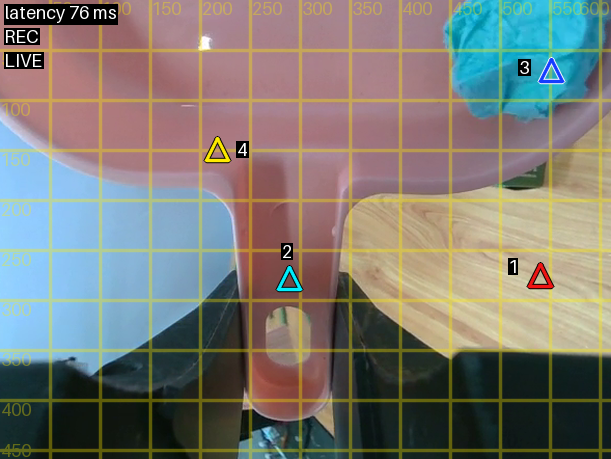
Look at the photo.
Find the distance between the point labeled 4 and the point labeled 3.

Looks like 7.3 cm.

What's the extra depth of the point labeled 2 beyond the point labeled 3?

Roughly 2.1 cm.

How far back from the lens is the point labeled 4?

It's roughly 10.4 cm from the lens.

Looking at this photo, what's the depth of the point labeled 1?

About 42.5 cm from the camera.

